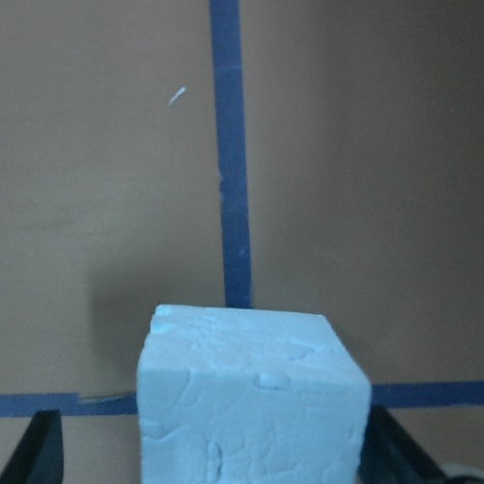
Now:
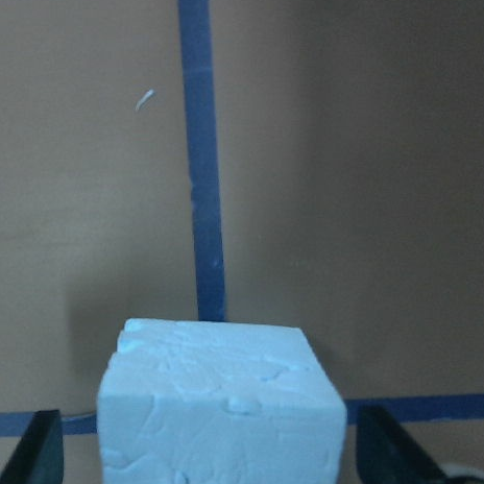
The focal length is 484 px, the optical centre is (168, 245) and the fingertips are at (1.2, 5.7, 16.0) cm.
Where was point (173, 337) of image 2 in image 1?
[203, 321]
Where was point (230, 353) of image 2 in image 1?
[257, 335]
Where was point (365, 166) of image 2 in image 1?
[384, 163]
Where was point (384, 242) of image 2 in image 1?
[403, 236]
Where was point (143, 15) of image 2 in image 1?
[176, 15]
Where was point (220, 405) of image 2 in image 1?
[252, 380]
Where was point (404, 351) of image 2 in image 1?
[423, 338]
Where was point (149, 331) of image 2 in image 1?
[180, 315]
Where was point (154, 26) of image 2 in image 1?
[187, 26]
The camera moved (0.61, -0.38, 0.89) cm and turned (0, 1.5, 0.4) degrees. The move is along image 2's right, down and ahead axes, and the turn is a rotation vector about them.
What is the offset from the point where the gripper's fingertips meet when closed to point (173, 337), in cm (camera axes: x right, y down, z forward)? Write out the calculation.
Match in image 1: (203, 321)
Lens distortion: small
Without the rotation = (203, 321) rotated by (0, -1.5, -0.4) degrees = (191, 321)
Parallax in x = 191 - 173 = 18 px
Pixels from centre = 191 - 168 = 23 px
Depth = (focal length × move right - pixels from centre × move ahead) / parallax = (484 × 0.61 - 23 × 0.89) / 18 = (295.24 - 20.47) / 18 = 274.77 / 18 = 15.3 cm
Right of the camera = (x - centre x) × depth / focal length = (173 - 168) × 15.3 / 484 = 0.2 cm
Down from the camera = (y - centre y) × depth / focal length = (337 - 245) × 15.3 / 484 = 2.9 cm
Offset = (right, down, depth) - fingertips = (0.2, 2.9, 15.3) - (1.2, 5.7, 16.0) = (-1.0, -2.8, -0.7) cm
Would closing now pinch that exact spot? no
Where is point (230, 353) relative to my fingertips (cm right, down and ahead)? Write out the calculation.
Match in image 1: (257, 335)
Lens distortion: small
Without the rotation = (257, 335) rotated by (0, -1.5, -0.4) degrees = (245, 334)
Parallax in y = 334 - 353 = -19 px
Pixels from centre = 334 - 245 = 89 px
Depth = (focal length × move down - pixels from centre × move ahead) / parallax = (484 × (-0.38) - 89 × 0.89) / (-19) = (-183.92 - 79.21) / (-19) = -263.13 / (-19) = 13.8 cm
Right of the camera = (x - centre x) × depth / focal length = (230 - 168) × 13.8 / 484 = 1.8 cm
Down from the camera = (y - centre y) × depth / focal length = (353 - 245) × 13.8 / 484 = 3.1 cm
Offset = (right, down, depth) - fingertips = (1.8, 3.1, 13.8) - (1.2, 5.7, 16.0) = (0.6, -2.6, -2.2) cm
Would closing now pinch that exact spot? no
